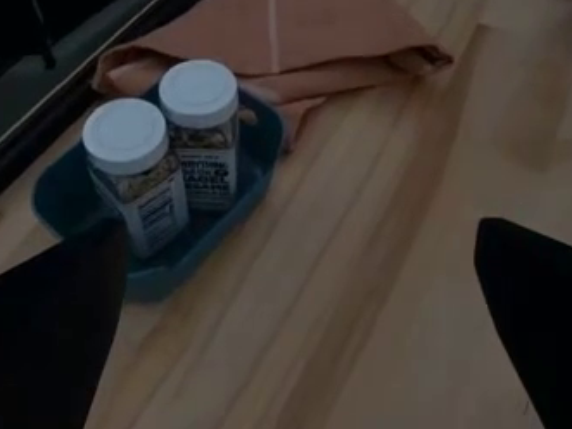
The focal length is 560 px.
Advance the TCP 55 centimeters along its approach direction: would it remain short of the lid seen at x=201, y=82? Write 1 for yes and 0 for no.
0

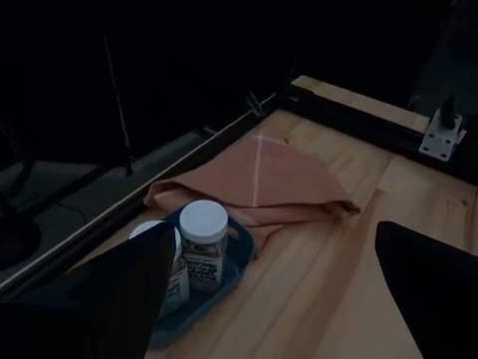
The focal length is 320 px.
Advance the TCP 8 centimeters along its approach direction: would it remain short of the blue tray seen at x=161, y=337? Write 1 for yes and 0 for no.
1

